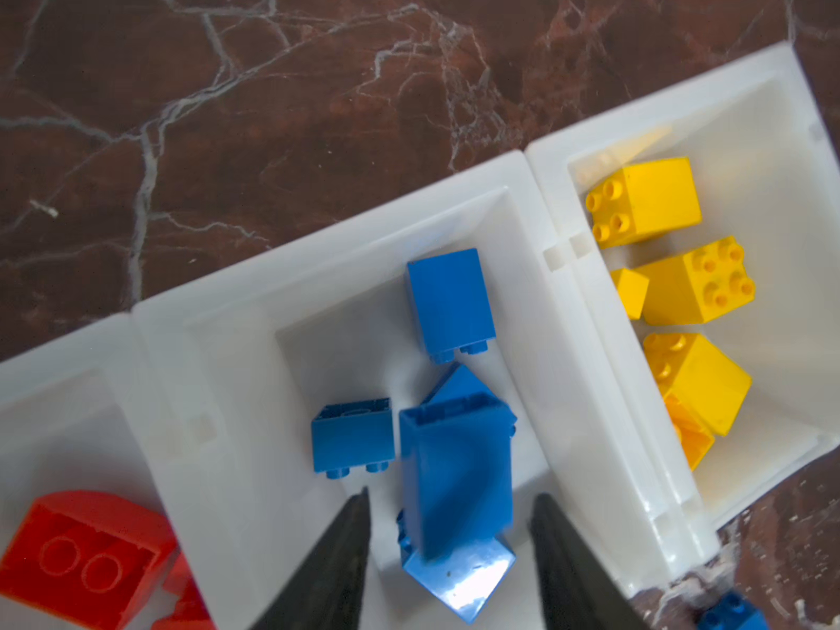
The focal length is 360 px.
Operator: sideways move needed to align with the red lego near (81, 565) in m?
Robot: Left 0.141 meters
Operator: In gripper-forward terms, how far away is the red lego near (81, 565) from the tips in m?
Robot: Approx. 0.018 meters
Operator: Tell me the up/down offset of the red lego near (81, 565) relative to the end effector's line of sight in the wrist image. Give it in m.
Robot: Down 0.054 meters
